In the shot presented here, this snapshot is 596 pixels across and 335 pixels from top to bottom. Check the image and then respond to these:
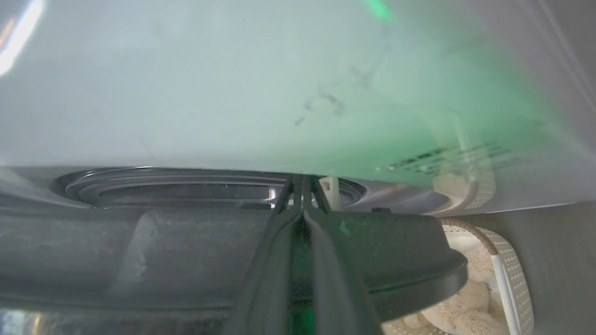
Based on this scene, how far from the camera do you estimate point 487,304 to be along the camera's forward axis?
1.173 ft
